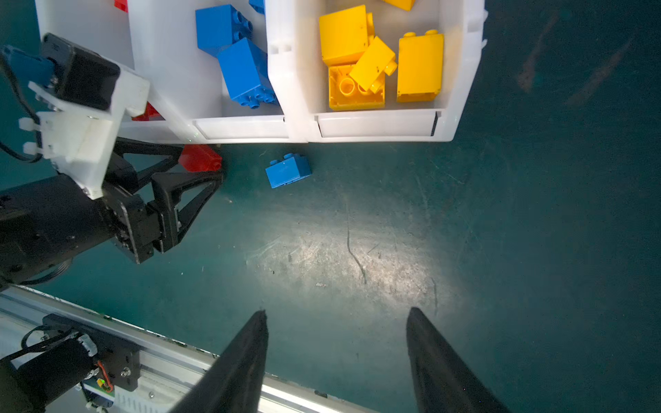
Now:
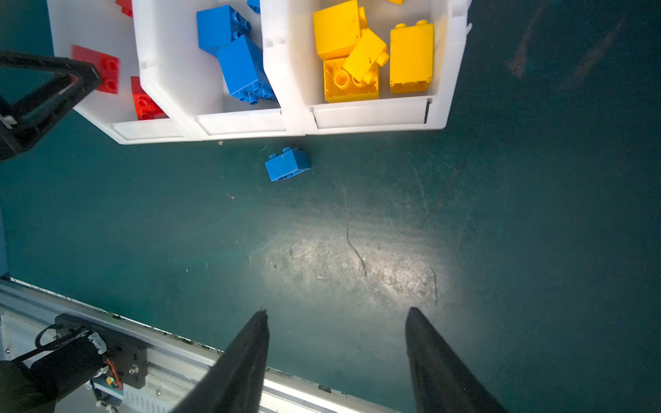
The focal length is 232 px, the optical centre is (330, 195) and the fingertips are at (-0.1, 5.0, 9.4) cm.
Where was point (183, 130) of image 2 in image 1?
[179, 133]
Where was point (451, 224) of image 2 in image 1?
[453, 236]
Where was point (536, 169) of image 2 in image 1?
[540, 183]
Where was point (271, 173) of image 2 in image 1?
[272, 180]
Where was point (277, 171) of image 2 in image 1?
[278, 177]
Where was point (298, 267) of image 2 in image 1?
[297, 274]
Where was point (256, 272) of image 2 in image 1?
[254, 277]
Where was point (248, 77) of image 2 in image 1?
[250, 81]
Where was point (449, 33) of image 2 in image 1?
[464, 48]
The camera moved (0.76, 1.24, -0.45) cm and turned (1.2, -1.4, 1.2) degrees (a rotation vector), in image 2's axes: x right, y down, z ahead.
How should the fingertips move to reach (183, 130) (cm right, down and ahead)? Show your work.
In image 1: (179, 133)
Lens distortion: small
Corrected for the turn = (179, 133) rotated by (-1.2, 1.4, -1.2) degrees = (187, 142)
Parallax in y = 142 − 130 = 12 px
Pixels from centre = 142 − 195 = -53 px
Depth = (focal length × move down − pixels from centre × move ahead) ÷ parallax = (232 × 1.24 − (-53) × (-0.45)) ÷ 12 = (287.68 − 23.85) ÷ 12 = 263.83 ÷ 12 = 22.0 cm
Right of the camera ≈ -14.0 cm
Down from the camera ≈ -5.7 cm
Offset = (right, down, depth) − fingertips = (-14.0, -5.7, 22.0) − (-0.1, 5.0, 9.4) = (-13.9, -10.7, 12.6) cm
Would closing now pinch that exact spot? no
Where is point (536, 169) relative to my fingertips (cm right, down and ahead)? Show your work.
In image 1: (540, 183)
Lens distortion: small
Corrected for the turn = (540, 183) rotated by (-1.2, 1.4, -1.2) degrees = (550, 183)
Parallax in x = 550 − 536 = 14 px
Pixels from centre = 550 − 330 = 220 px
Depth = (focal length × move right − pixels from centre × move ahead) ÷ parallax = (232 × 0.76 − 220 × (-0.45)) ÷ 14 = (176.32 − (-99)) ÷ 14 = 275.32 ÷ 14 = 19.7 cm
Right of the camera ≈ 17.5 cm
Down from the camera ≈ -2.0 cm
Offset = (right, down, depth) − fingertips = (17.5, -2.0, 19.7) − (-0.1, 5.0, 9.4) = (17.6, -7.0, 10.3) cm
Would closing now pinch that exact spot? no
